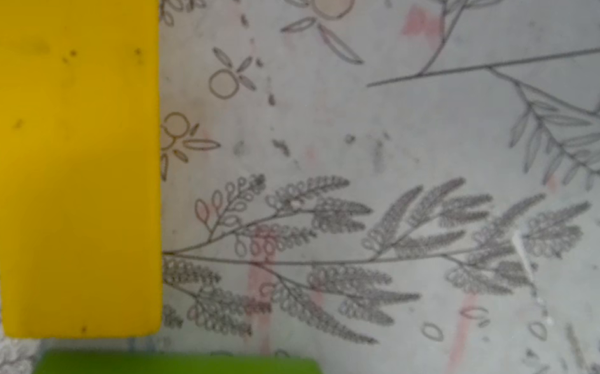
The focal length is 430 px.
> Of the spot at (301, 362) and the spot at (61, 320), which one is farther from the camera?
The spot at (301, 362).
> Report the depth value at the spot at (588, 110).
11.3 cm.
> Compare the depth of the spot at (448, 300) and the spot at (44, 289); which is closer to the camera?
The spot at (44, 289).
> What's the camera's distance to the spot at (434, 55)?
10.0 cm.
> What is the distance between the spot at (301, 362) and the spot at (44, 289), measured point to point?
5.7 cm.
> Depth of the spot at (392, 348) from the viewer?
11.0 cm.
